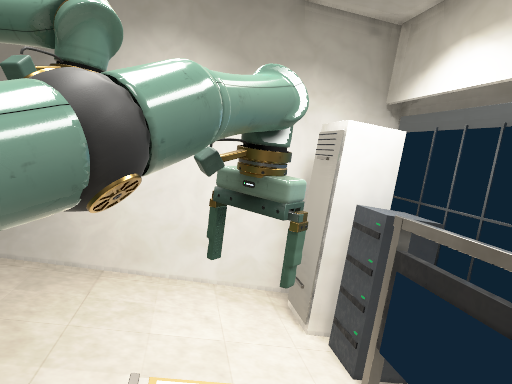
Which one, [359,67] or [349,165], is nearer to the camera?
[349,165]

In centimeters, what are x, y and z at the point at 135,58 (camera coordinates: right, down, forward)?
(-124.5, -137.9, 433.5)

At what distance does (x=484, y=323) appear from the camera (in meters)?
0.77

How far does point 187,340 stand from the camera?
3254 millimetres

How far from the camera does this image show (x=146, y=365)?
9.156ft

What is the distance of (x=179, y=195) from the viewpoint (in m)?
4.56

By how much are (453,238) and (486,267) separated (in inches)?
89.82

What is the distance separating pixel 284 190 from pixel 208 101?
19.8 centimetres

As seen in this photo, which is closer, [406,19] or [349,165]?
[349,165]

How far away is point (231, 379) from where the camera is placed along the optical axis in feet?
9.22

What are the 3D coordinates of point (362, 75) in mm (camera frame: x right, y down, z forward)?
(1205, -1318, 4748)

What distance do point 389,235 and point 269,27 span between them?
8.831ft

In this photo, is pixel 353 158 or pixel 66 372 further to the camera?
pixel 353 158

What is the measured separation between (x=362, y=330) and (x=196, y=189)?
2323 mm

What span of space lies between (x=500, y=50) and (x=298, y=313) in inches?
109.15

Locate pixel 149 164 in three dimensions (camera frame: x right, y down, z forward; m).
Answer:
(-0.073, -0.019, 0.288)

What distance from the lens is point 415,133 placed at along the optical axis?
400.4 cm

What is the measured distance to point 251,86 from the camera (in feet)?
1.33

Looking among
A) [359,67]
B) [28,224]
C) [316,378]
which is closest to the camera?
[316,378]

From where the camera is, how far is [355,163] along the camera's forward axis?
368.2 cm

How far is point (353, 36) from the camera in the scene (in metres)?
4.68

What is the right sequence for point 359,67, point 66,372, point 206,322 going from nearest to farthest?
1. point 66,372
2. point 206,322
3. point 359,67

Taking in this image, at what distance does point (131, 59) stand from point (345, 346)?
3419 mm
